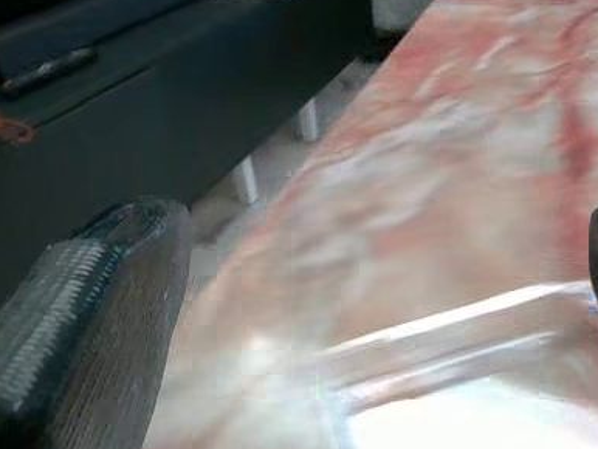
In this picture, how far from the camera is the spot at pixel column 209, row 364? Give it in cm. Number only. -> 24.6
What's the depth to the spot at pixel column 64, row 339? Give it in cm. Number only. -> 6.4
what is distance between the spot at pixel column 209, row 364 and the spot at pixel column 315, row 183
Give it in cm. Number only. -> 13.5
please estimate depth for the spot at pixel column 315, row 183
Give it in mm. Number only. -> 349
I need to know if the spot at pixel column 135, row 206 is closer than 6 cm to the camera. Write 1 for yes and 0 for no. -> 0
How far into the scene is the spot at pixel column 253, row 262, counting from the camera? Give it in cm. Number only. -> 29.7
